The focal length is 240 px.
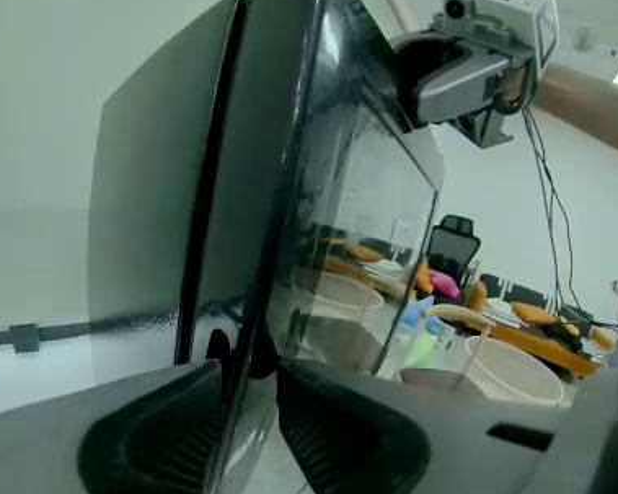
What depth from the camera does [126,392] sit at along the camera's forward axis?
5.3cm

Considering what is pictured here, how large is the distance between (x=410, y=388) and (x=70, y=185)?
71.0 cm

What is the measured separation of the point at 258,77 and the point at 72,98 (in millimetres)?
619

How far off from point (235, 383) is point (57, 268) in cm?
70.0

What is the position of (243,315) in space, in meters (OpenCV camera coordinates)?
(-0.025, 0.028, 0.096)

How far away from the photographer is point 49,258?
1.336ft

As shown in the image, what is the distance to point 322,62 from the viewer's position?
0.083 metres

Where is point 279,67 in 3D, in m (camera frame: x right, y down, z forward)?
(-0.008, -0.071, 0.084)

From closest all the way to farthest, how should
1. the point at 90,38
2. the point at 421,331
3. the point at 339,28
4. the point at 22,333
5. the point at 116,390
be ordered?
the point at 116,390
the point at 339,28
the point at 90,38
the point at 22,333
the point at 421,331

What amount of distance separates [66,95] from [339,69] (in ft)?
2.125

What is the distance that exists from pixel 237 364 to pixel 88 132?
65.5 centimetres

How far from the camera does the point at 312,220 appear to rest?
101 mm

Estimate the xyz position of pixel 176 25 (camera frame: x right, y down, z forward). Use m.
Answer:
(-0.322, -0.619, 0.466)

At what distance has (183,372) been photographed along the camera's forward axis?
0.241 feet

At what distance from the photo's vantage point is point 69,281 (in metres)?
0.467

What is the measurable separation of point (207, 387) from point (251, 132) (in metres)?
0.101

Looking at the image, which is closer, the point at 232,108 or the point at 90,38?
the point at 232,108

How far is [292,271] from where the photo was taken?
0.100 metres

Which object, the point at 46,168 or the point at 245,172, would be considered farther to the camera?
the point at 46,168

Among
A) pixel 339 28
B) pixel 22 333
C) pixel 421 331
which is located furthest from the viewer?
pixel 421 331

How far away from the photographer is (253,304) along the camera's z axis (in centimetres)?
9.4

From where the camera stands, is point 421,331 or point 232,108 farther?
point 421,331

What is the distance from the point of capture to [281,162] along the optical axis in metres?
0.087
